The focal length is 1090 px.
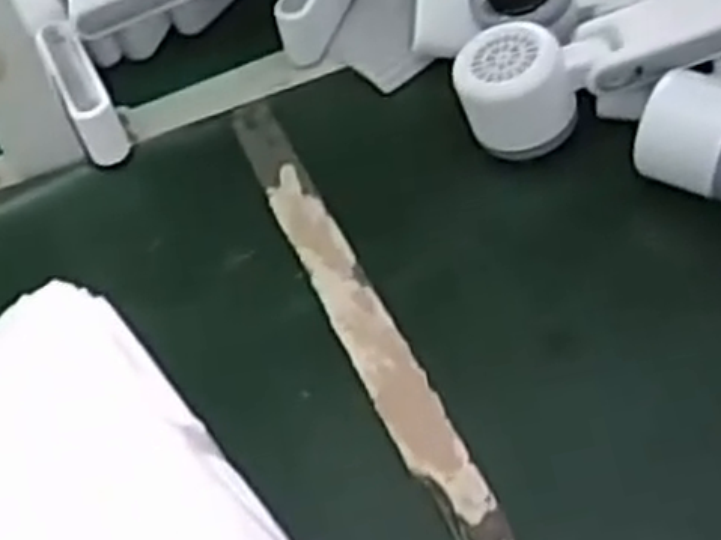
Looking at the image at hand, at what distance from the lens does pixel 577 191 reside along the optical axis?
1.851 feet

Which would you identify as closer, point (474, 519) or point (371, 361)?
point (474, 519)

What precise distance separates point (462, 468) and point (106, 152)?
27.4cm

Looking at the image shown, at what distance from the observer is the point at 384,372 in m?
0.520

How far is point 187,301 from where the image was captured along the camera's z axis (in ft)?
1.830

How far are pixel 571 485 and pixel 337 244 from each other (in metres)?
0.169

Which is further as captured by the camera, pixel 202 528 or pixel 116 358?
pixel 116 358

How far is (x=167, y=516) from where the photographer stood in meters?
0.459

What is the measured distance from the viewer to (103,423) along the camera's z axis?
0.488 metres

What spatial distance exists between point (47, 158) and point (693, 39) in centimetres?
35.3

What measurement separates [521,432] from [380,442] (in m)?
0.071

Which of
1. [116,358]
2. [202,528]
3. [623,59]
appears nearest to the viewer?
[202,528]

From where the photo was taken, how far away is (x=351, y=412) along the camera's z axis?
512mm

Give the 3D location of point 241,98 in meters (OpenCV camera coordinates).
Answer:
(-0.071, -0.103, 0.647)

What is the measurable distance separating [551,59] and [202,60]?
0.262m

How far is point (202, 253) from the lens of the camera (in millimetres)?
579

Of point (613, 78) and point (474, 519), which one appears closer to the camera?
point (474, 519)

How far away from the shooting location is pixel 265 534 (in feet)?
1.468

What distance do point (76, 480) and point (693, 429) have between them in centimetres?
27.1

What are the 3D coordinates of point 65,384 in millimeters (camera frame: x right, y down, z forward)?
(-134, 52, 500)

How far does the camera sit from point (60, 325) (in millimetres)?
515

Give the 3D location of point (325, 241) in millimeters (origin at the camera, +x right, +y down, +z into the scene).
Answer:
(-18, -15, 574)

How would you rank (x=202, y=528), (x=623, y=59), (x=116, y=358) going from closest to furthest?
1. (x=202, y=528)
2. (x=116, y=358)
3. (x=623, y=59)
